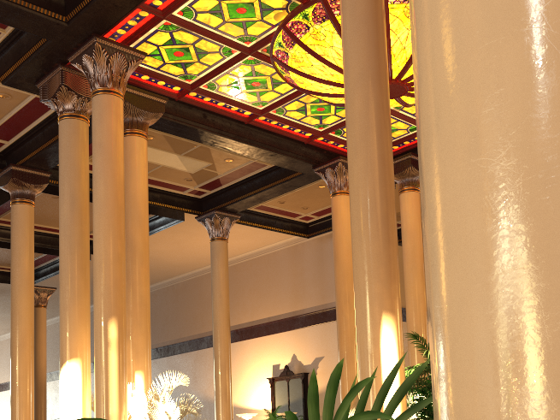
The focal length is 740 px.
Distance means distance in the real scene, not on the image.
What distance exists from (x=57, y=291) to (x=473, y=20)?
24.1m

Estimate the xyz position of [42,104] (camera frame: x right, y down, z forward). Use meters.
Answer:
(-3.35, -1.42, 11.32)

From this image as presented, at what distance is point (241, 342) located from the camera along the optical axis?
1968 cm

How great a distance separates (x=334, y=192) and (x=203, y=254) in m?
8.00

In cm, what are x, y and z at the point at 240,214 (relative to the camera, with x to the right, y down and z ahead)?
(-82, 11, 1610)

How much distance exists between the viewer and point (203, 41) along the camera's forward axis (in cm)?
976

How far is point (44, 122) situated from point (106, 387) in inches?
203

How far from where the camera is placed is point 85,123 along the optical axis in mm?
9763

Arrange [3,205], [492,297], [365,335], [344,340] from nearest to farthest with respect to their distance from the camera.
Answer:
[492,297], [365,335], [344,340], [3,205]

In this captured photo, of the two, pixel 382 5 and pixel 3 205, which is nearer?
pixel 382 5

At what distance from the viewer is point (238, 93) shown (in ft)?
36.4

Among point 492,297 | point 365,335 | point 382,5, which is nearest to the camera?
point 492,297

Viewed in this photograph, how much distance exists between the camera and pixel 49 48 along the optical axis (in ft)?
30.4

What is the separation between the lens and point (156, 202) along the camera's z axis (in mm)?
14797

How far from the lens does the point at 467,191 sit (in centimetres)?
75

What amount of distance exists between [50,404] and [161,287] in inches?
316

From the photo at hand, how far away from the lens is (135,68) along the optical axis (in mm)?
9378

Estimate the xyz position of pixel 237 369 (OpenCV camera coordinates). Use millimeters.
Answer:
(-1107, 4213, 19632)

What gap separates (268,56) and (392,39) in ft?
6.07

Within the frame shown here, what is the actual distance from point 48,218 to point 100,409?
898 cm

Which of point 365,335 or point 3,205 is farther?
point 3,205

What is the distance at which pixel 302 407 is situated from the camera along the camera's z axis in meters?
17.4
